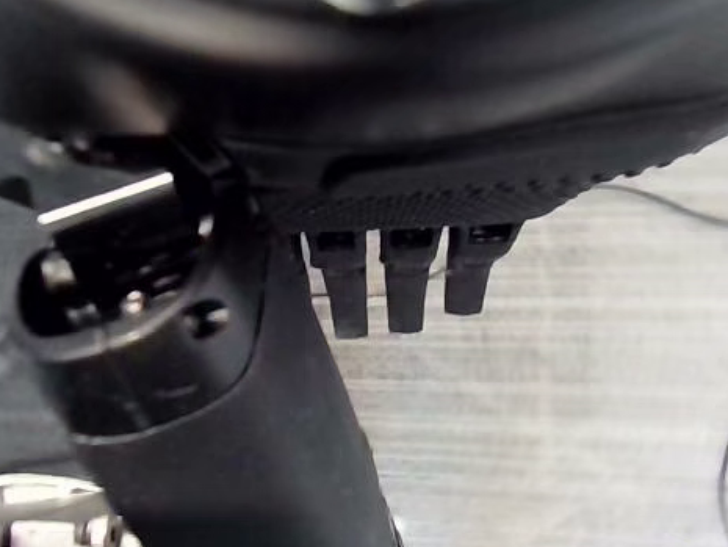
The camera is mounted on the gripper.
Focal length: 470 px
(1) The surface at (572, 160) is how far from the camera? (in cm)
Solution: 6.9
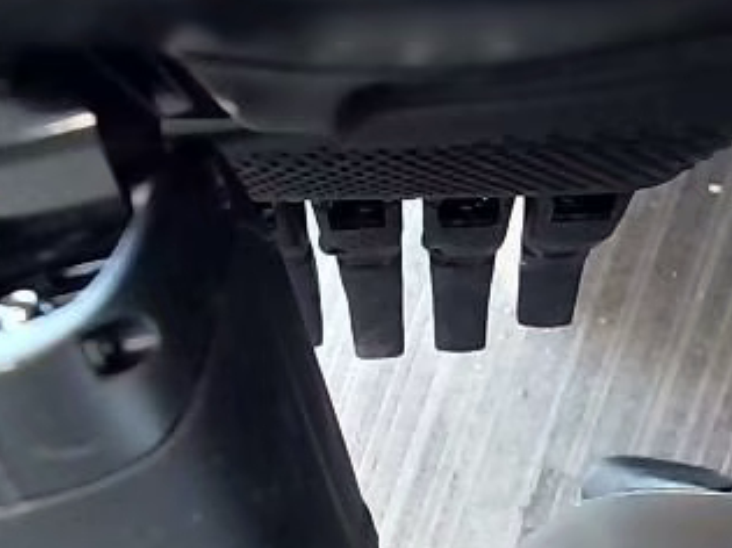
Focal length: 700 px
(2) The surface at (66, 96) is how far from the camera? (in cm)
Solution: 5.7
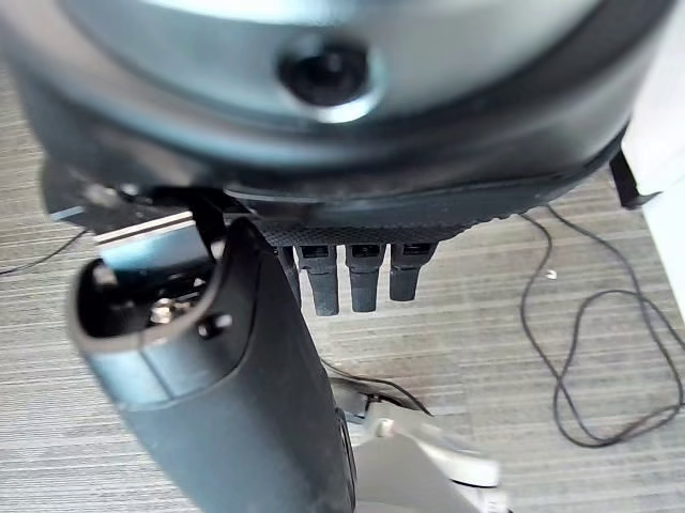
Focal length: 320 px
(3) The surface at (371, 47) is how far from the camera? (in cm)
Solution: 4.4
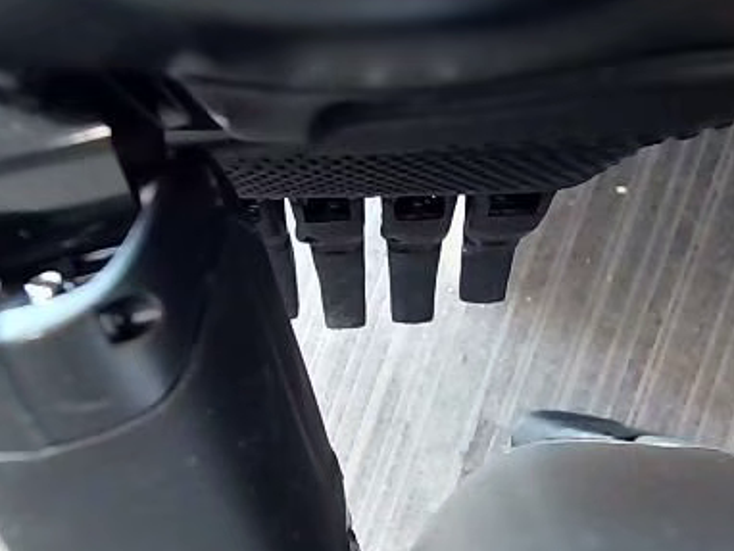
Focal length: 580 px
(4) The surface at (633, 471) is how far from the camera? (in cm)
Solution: 9.4
